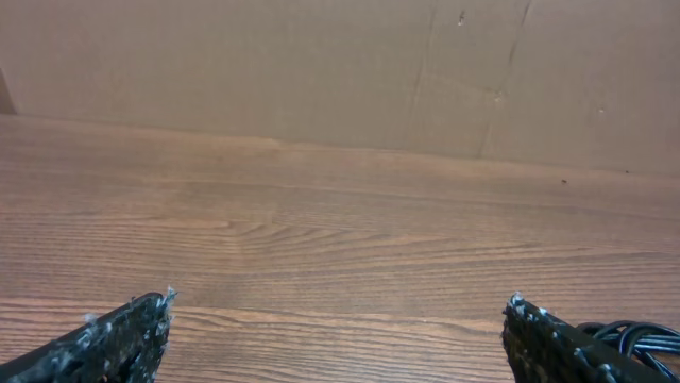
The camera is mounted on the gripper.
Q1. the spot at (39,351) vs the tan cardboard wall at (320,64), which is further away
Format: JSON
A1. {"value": "tan cardboard wall at (320,64)"}

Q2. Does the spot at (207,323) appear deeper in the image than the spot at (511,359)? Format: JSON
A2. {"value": true}

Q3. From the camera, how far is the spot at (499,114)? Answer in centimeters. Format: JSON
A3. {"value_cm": 60.9}

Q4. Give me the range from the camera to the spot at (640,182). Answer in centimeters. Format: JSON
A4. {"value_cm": 62.9}

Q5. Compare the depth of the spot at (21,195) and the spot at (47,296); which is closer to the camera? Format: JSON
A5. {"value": "spot at (47,296)"}

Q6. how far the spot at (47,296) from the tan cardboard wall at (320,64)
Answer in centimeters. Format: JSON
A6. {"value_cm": 45.3}

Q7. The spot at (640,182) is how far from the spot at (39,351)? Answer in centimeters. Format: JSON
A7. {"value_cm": 83.1}

